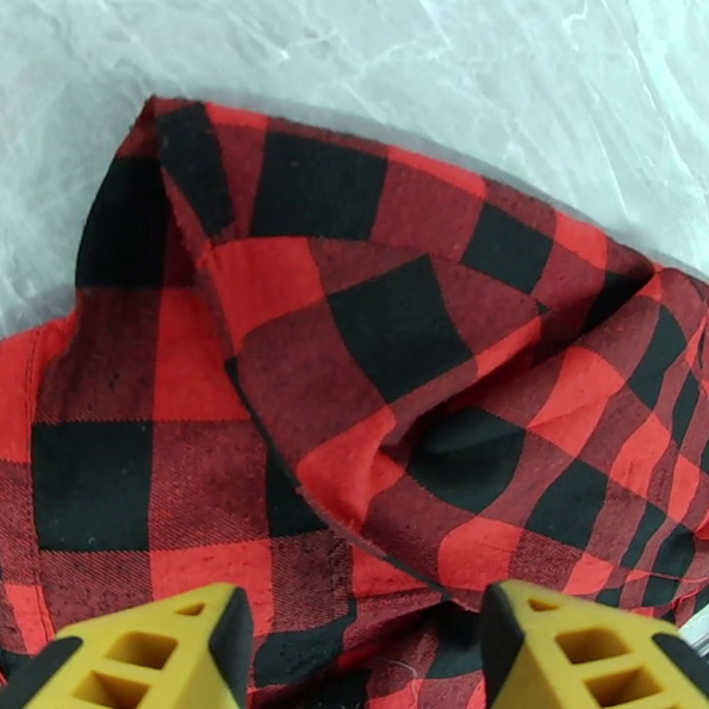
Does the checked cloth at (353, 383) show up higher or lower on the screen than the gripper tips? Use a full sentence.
The checked cloth at (353, 383) is higher in the 2D image.
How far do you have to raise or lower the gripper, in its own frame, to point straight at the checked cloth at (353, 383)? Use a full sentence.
The TCP, moving up or down in the tool frame to center on the checked cloth, needs to go 1.1 centimeters up.
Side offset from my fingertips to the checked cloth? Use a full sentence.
The arm's lateral step to align the jaws with the checked cloth is 0.6 centimeters to the left.
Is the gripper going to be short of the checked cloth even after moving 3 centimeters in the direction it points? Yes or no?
Yes
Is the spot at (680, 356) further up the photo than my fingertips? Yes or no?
Yes.
